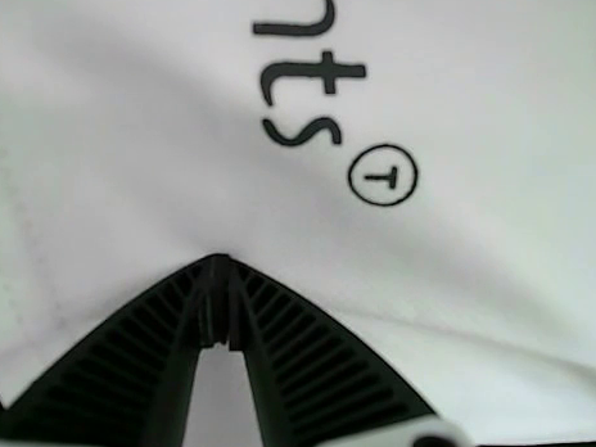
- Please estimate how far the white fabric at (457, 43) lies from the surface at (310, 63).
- 0.030 meters
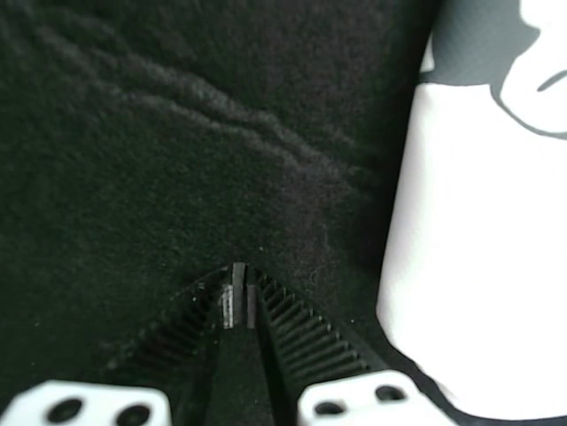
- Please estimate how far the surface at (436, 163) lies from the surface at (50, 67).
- 0.118 meters
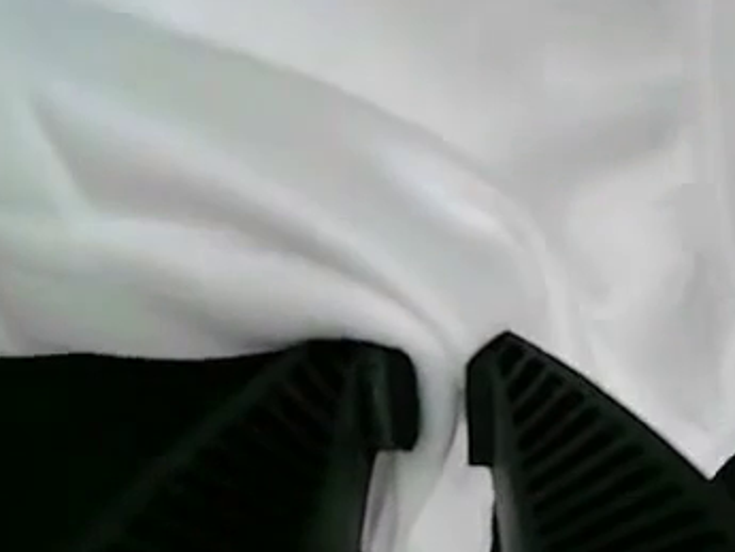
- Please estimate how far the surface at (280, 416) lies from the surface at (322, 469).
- 0.009 meters
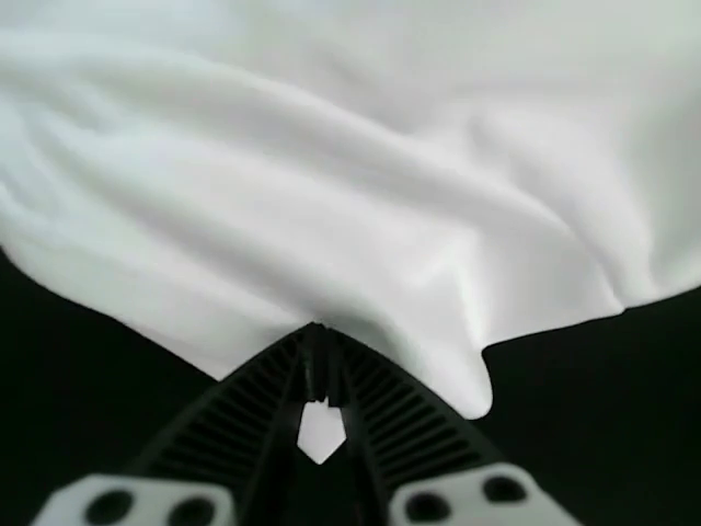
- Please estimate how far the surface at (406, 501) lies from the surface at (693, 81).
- 0.102 meters
